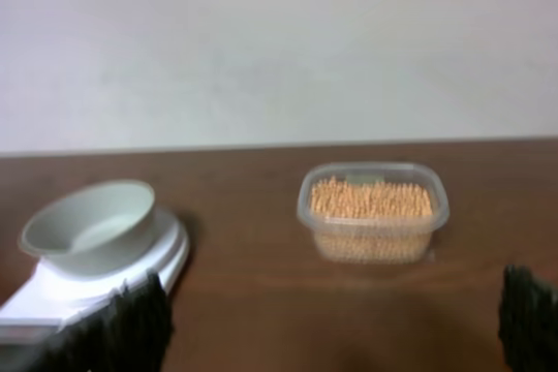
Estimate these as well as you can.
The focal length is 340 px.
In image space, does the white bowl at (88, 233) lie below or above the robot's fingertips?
above
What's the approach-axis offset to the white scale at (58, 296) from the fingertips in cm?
17.8
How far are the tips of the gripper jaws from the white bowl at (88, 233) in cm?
39.2
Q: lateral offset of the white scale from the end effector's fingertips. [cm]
left 26.6
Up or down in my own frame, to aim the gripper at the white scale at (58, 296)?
down
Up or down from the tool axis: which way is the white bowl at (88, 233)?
down
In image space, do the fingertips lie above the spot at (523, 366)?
yes
